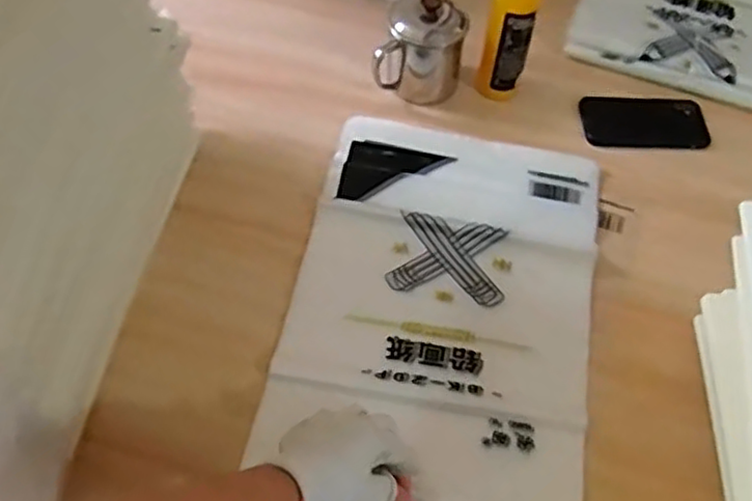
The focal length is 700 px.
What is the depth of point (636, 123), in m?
0.831
